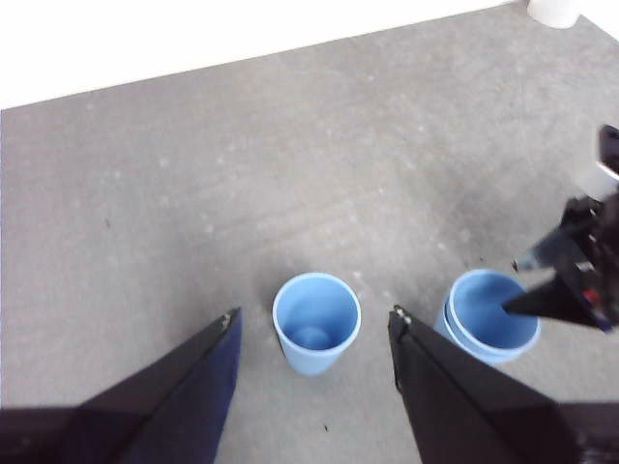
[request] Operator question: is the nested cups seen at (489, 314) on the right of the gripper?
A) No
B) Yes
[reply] B)
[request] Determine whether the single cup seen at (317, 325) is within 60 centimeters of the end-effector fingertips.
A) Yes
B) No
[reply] A)
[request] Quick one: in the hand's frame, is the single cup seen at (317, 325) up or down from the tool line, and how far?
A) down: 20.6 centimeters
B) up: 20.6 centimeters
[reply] A)
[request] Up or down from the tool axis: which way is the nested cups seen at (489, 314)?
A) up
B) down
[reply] B)
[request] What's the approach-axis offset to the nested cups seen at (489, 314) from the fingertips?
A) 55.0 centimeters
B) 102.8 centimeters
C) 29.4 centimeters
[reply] C)
